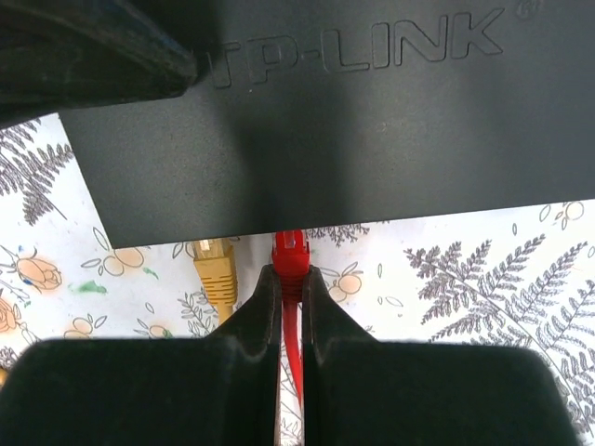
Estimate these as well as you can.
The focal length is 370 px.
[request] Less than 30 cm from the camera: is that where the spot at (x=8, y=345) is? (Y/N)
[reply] Y.
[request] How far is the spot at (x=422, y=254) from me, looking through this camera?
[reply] 14.9 cm.
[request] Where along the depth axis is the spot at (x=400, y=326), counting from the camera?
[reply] 16.7 cm.
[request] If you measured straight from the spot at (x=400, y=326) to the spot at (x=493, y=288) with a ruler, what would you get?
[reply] 4.3 cm.
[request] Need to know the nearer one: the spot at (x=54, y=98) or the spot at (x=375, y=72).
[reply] The spot at (x=54, y=98).
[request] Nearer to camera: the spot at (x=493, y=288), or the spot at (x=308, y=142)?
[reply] The spot at (x=308, y=142).
